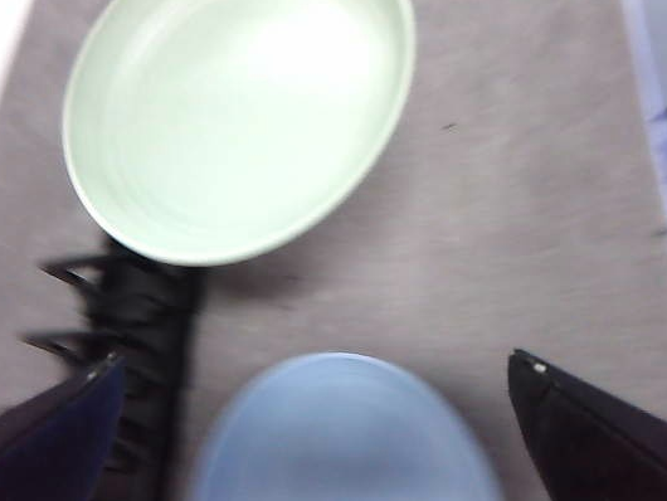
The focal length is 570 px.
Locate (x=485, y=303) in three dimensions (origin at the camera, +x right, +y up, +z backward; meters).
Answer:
(0.095, -0.034, -0.361)

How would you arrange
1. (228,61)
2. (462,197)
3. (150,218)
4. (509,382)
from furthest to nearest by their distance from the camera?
(462,197), (228,61), (150,218), (509,382)

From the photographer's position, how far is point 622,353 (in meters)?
0.32

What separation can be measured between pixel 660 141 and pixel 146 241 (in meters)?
0.31

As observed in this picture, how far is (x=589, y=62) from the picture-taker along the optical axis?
1.294ft

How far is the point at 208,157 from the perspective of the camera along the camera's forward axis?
35.0cm

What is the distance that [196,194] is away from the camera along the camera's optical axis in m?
0.34

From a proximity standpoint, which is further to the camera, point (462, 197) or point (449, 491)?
point (462, 197)

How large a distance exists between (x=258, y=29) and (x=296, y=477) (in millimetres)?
291

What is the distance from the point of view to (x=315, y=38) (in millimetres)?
351

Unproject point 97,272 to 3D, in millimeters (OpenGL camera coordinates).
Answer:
(-209, -20, -502)

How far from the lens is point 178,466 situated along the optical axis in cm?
42.5

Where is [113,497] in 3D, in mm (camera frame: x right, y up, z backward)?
(-156, -176, -403)

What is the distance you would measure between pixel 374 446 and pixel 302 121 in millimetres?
205

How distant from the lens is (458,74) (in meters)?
0.44

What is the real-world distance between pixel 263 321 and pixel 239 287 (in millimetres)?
41

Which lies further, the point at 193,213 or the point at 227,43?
the point at 227,43

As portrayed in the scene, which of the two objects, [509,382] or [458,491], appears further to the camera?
[458,491]

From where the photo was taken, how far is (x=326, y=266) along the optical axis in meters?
0.43

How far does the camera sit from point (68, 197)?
0.63m

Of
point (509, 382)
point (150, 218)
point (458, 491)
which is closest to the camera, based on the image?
point (509, 382)

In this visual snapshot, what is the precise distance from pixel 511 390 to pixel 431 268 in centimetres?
25.6

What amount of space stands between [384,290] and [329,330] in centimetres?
4.9
